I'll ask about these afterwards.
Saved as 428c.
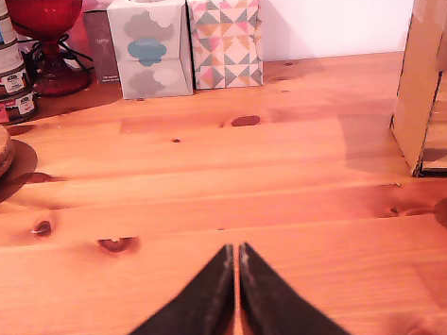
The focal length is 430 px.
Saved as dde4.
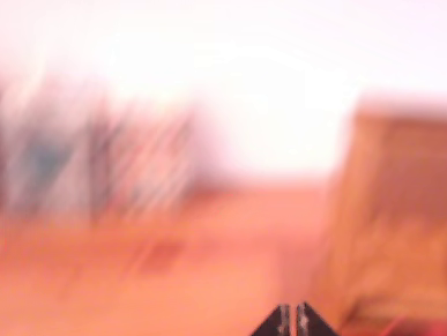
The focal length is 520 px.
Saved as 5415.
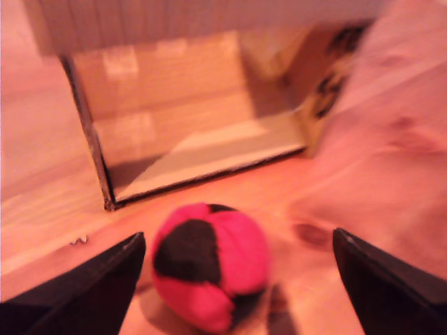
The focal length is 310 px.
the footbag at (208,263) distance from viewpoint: 131 mm
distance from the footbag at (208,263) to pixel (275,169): 104 mm
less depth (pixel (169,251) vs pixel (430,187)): pixel (169,251)
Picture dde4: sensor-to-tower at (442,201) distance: 376 mm
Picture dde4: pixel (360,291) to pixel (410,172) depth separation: 77 mm
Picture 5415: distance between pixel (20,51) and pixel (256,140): 240 mm
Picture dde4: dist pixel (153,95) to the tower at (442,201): 465 mm
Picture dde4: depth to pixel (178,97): 745 mm
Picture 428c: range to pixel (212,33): 579 mm
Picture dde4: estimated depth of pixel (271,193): 755 mm
